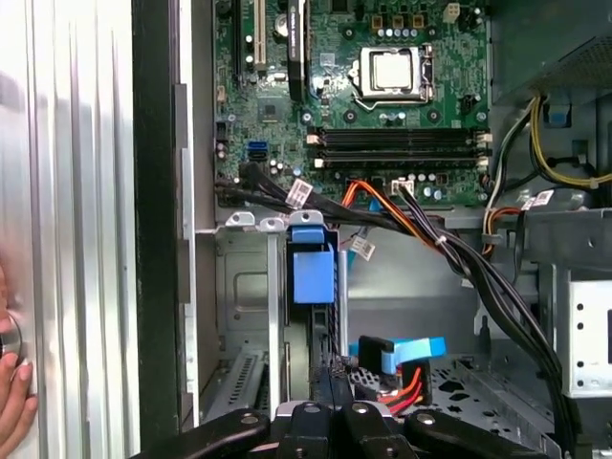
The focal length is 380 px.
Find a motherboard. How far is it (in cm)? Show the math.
Position in the image: (338, 91)
Edge pixels: (216, 102), (487, 102)
Apparent size = 487 − 216 = 271 px
Real size ≈ 24.2 cm
Depth = focal length × real size / apparent size = 380 × 24.2 / 271 = 33.9 cm
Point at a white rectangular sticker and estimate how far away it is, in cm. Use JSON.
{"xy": [300, 190], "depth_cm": 26.5}
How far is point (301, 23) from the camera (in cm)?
26.8
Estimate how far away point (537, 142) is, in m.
0.313
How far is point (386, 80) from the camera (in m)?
0.333
